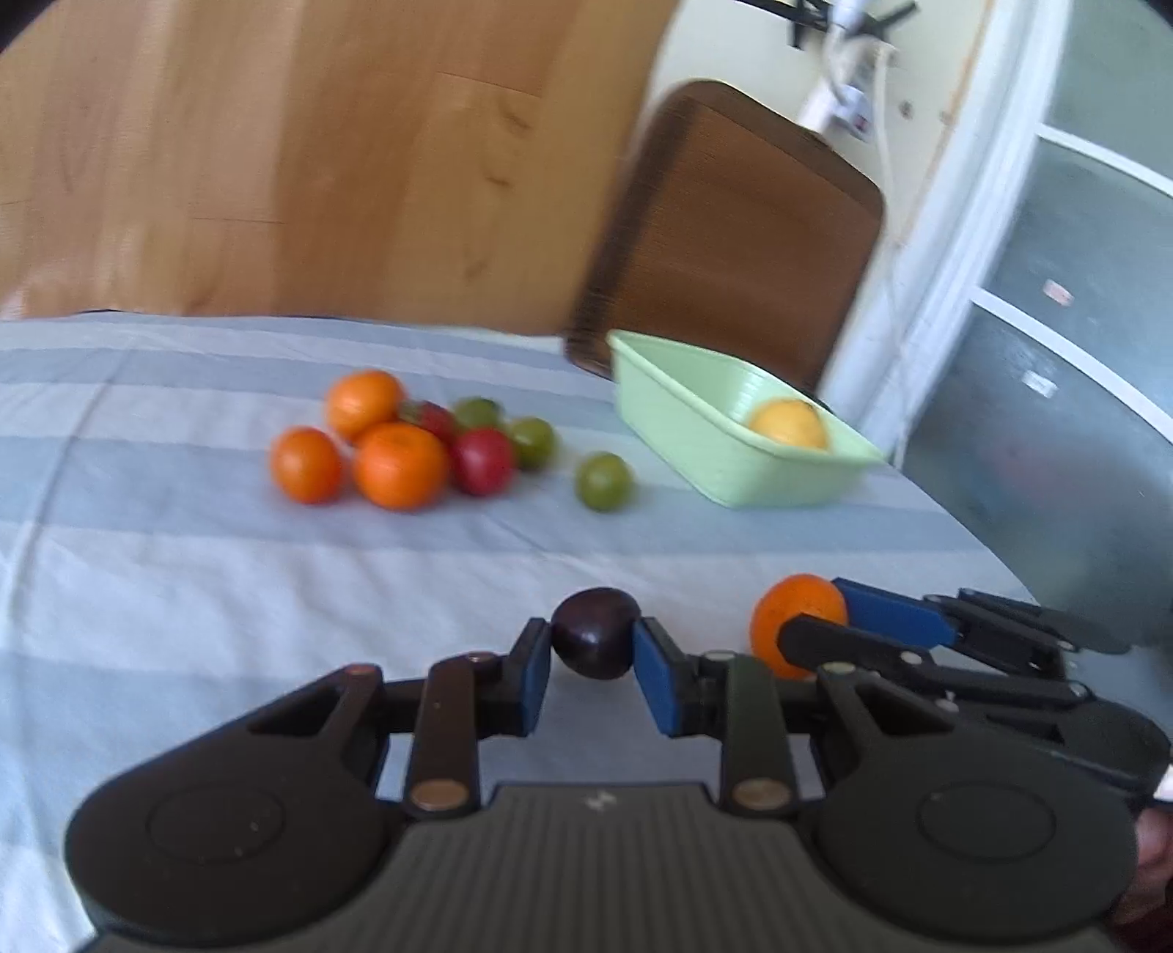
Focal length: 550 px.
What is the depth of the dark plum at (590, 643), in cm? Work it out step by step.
True size: about 2.6 cm
Opposite edges: (585, 676), (601, 587)
Apparent size = sqrt((601 - 585)^2 + (676 - 587)^2) = 90 px
Distance from the camera = focal length * true size / apparent size = 550 * 2.6 / 90 = 15.9 cm
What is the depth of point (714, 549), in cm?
27.7
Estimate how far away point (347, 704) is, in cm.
7.7
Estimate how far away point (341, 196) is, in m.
0.348
